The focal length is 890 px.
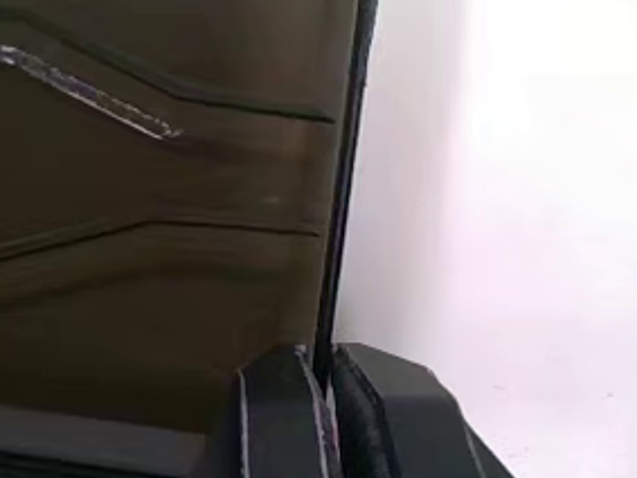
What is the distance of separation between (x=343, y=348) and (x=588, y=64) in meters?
0.059

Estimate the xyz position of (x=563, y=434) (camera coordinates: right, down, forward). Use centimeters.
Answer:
(3.1, 2.5, 11.7)

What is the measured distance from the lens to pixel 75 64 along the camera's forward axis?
0.111 meters

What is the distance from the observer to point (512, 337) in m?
0.118

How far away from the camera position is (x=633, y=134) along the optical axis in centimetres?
12.5

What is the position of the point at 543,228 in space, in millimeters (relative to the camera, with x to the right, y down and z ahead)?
(29, -1, 121)

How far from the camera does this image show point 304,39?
112 mm

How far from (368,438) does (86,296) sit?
0.157 feet

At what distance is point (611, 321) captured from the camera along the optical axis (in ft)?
0.393

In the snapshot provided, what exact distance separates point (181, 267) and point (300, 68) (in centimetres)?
2.8

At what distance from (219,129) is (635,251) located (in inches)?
2.22

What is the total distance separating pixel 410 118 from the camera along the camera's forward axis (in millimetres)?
121

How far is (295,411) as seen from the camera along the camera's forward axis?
0.077 metres

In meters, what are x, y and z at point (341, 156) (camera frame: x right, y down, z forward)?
(0.002, -0.010, 0.111)

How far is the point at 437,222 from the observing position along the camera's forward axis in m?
0.120

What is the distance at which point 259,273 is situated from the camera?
0.348 ft
